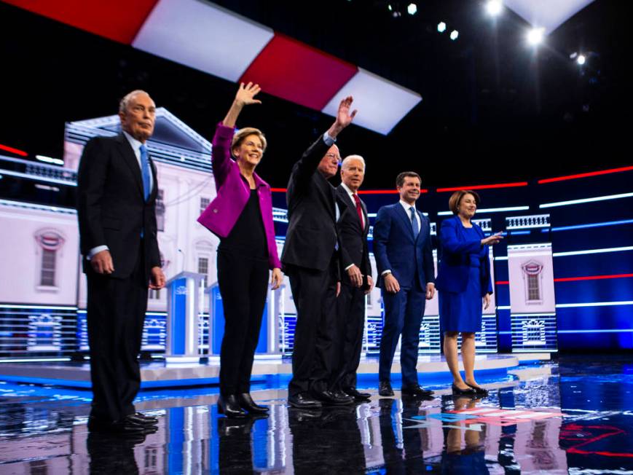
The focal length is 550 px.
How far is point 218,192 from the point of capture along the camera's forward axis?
2.46 m

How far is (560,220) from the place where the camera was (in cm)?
1080

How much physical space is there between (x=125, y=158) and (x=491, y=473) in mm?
1676

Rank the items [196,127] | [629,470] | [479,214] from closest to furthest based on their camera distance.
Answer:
[629,470] < [196,127] < [479,214]

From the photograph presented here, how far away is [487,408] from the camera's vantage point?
265 centimetres

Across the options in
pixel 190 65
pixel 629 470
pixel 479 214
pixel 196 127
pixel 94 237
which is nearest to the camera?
pixel 629 470

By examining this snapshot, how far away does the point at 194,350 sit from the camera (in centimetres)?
641

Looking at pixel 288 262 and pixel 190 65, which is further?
pixel 190 65

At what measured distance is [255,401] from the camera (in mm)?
3294

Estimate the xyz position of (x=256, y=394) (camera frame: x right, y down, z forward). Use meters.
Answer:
(-0.40, 1.03, 3.62)

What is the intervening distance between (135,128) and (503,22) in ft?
23.1

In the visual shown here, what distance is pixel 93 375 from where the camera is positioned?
78.9 inches

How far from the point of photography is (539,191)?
36.2 feet

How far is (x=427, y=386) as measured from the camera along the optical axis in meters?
4.63

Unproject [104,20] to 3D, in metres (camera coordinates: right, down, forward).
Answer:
(-2.64, -2.71, 6.88)

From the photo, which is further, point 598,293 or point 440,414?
point 598,293

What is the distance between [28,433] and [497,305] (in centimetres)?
977

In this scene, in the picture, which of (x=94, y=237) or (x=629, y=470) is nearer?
(x=629, y=470)

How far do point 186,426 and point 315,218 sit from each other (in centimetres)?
112

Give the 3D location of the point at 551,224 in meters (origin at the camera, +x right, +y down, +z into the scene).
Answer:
(4.63, -0.25, 10.85)

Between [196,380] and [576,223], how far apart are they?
856 cm

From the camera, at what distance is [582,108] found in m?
9.43

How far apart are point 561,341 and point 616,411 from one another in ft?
29.3
